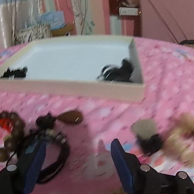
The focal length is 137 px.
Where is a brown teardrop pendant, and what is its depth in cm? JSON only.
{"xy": [71, 117], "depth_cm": 18.8}
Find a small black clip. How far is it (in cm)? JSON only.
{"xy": [150, 142], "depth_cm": 13.3}
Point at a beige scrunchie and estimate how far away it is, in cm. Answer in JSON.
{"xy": [188, 139], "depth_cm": 13.2}
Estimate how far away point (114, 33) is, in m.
0.990
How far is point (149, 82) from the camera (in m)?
0.224
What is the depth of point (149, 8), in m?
0.671
